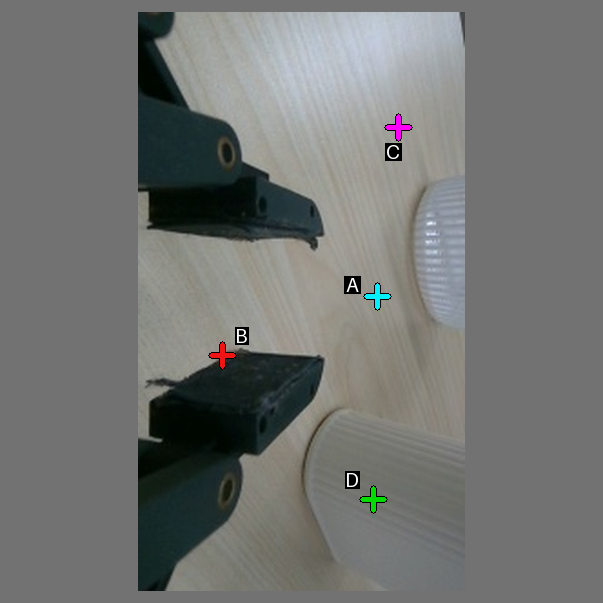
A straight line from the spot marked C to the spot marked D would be 24 centimetres long.
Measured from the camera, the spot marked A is 27 centimetres away.
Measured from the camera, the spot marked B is 17 centimetres away.
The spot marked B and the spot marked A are 13 centimetres apart.
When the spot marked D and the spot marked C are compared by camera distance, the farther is the spot marked C.
